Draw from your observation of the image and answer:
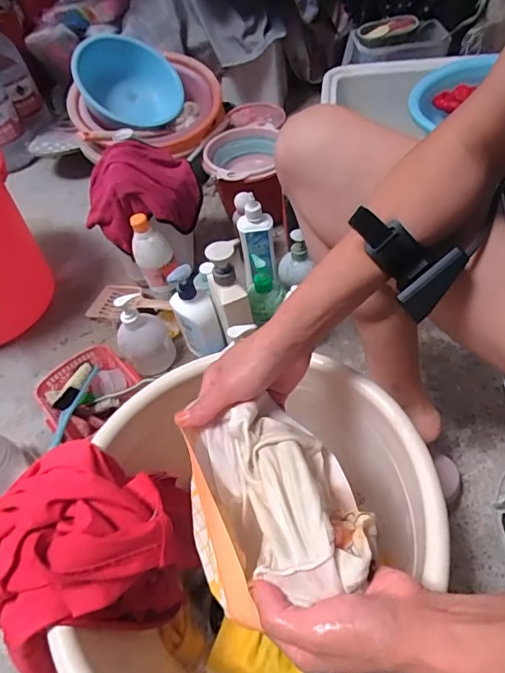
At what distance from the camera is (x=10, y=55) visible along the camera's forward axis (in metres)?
1.34

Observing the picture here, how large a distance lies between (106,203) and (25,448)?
0.43 metres

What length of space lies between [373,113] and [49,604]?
3.396ft

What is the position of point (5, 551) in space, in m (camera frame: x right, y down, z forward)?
(-0.210, 0.184, 0.446)

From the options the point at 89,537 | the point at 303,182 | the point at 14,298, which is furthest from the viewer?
the point at 14,298

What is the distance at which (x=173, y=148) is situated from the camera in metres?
1.06

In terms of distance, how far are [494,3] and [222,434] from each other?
1.16m

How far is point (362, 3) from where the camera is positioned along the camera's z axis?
1.12 meters

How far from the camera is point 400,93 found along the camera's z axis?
981 millimetres

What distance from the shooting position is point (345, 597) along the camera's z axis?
29.7 cm

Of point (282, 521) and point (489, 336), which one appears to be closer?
point (282, 521)

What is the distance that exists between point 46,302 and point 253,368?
720mm

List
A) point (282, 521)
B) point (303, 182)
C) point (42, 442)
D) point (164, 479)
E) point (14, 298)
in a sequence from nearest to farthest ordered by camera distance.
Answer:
1. point (282, 521)
2. point (303, 182)
3. point (164, 479)
4. point (42, 442)
5. point (14, 298)

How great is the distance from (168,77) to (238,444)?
1.15 metres

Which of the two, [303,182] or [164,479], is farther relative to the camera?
[164,479]

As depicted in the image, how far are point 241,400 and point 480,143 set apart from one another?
27.1 cm

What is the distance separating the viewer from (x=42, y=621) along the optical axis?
0.38 m

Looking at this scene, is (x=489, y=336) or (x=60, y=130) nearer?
(x=489, y=336)

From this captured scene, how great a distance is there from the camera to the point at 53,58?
1.50 metres

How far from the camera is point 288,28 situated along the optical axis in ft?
3.99

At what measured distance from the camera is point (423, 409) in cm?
58.9

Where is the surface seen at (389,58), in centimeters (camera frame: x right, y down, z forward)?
(32.9, -66.7, 102.8)

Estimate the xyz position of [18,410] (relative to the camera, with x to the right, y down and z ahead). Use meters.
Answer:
(-0.407, 0.126, 0.885)
